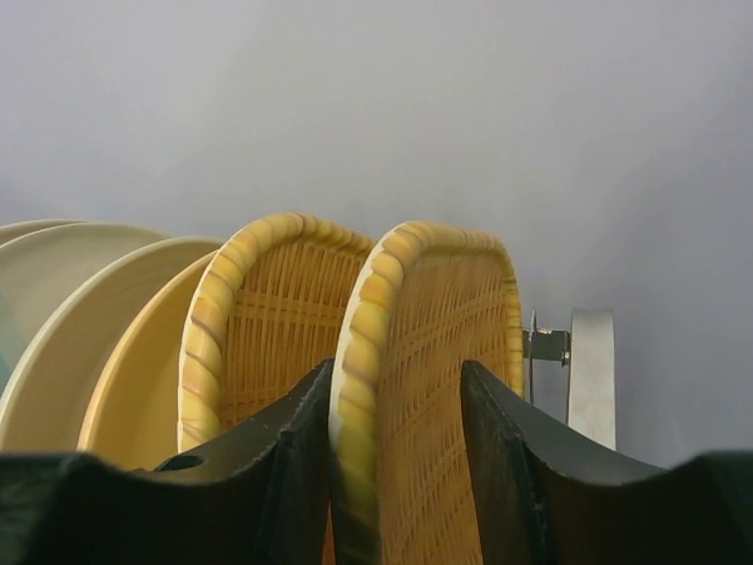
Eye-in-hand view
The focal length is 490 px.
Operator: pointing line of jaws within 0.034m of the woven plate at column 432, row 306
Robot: Yep
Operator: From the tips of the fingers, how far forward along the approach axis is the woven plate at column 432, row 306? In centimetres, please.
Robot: About 3cm
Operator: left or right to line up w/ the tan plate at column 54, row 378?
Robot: Left
